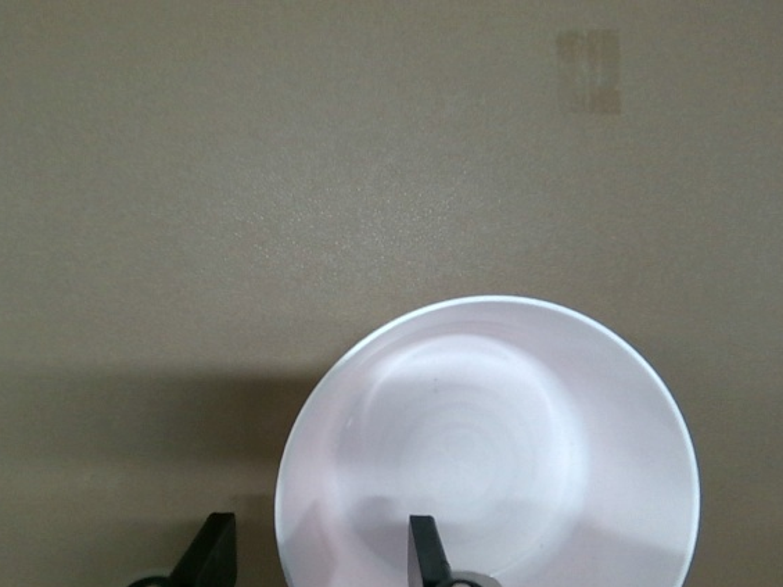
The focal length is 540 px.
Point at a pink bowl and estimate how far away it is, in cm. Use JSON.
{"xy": [491, 446], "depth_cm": 19.1}
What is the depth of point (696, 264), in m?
0.193
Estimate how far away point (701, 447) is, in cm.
19.8
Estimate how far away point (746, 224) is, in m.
0.193
